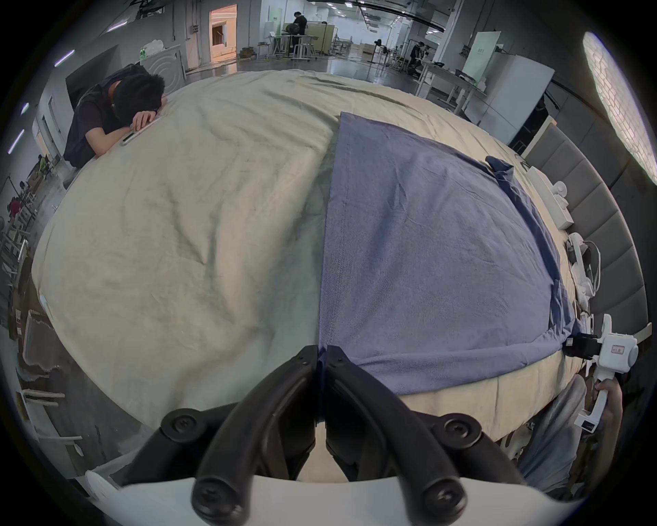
Q: Give the depth of pixel 391,280 relative to the camera.
A) 11.2 cm
B) 18.1 cm
A: B) 18.1 cm
Q: Give me the range from the camera to pixel 219,135.
A) 8.5 cm
B) 26.6 cm
C) 15.0 cm
D) 47.0 cm
A: B) 26.6 cm
Q: Distance of pixel 391,280 relative to pixel 194,213?
A) 103.5 cm
B) 10.9 cm
C) 23.1 cm
D) 48.9 cm
A: C) 23.1 cm
